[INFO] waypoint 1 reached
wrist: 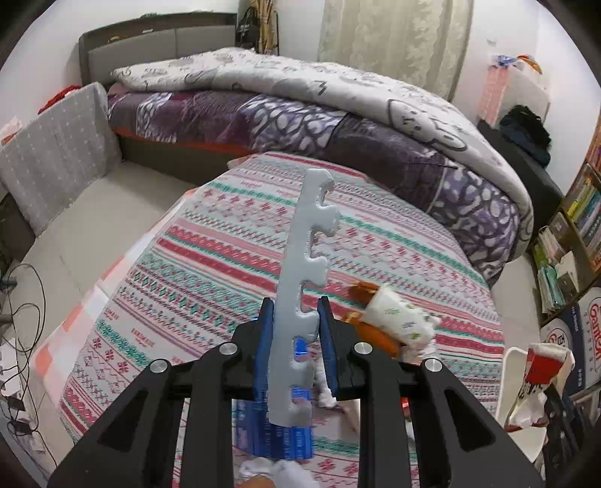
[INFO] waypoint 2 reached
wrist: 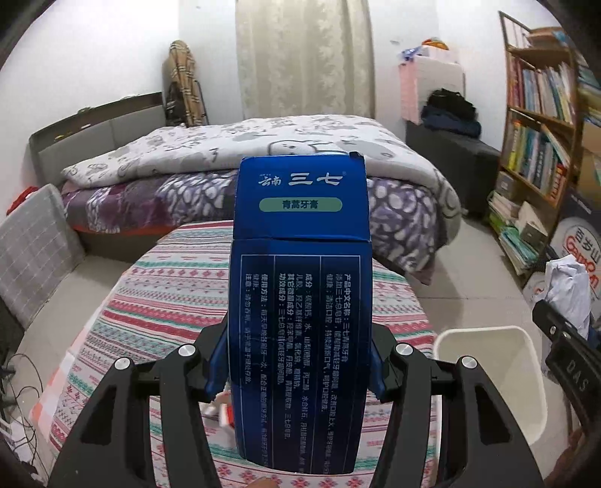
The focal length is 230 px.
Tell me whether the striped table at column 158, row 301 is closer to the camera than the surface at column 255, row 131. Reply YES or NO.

YES

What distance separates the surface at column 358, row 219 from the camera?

approx. 83mm

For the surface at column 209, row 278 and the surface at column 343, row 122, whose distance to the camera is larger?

the surface at column 343, row 122

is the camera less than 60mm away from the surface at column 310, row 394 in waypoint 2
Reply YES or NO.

NO

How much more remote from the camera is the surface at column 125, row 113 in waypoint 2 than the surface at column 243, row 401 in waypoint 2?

approx. 1293mm

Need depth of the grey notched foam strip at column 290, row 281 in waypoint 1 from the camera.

approx. 111mm

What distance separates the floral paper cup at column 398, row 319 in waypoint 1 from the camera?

approx. 205mm

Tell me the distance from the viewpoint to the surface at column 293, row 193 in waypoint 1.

approx. 395mm

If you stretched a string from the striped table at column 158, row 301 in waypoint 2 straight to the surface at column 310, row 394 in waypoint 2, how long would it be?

approx. 386mm

